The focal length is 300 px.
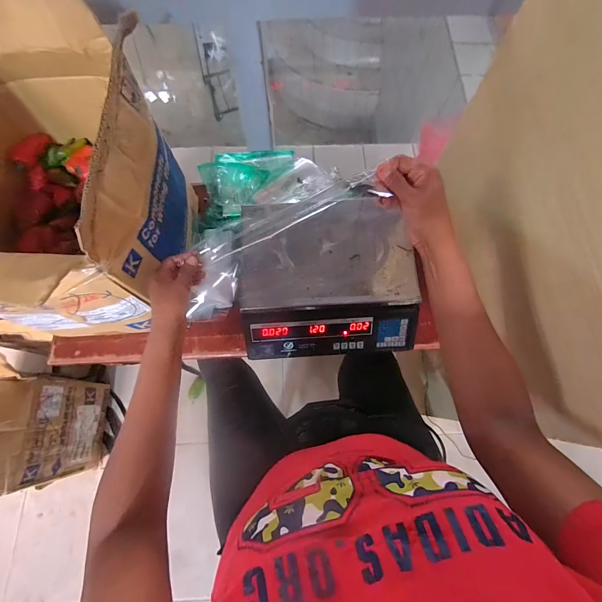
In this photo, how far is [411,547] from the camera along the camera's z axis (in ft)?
0.728

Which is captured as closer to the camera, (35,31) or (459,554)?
(459,554)

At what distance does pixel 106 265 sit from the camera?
0.368 m

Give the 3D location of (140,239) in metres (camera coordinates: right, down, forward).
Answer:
(-0.231, -0.089, 0.429)

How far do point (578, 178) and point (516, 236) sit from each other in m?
0.112

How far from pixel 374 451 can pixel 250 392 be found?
0.394 metres

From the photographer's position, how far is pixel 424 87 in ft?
5.837

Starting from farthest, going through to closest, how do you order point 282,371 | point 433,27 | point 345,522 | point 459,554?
point 433,27 → point 282,371 → point 345,522 → point 459,554

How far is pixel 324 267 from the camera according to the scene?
0.580 meters

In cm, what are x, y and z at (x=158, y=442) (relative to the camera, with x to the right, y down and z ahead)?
(-16.8, 16.6, 35.7)

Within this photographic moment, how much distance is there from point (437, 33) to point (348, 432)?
2.083 metres

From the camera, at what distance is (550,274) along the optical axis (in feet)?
1.257

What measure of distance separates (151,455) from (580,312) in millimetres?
512

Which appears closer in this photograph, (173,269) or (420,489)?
(420,489)

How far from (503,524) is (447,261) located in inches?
9.73

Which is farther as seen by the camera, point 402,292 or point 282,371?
point 282,371

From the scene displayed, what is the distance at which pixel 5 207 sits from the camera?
1.691 feet

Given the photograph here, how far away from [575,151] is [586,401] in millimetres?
279

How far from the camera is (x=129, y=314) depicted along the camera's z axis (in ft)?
1.597

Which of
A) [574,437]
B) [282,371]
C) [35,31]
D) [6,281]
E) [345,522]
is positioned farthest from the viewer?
[282,371]

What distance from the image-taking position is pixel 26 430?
0.722m

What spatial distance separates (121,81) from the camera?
0.403 metres

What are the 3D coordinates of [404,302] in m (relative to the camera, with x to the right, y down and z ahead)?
(0.191, 0.002, 0.567)
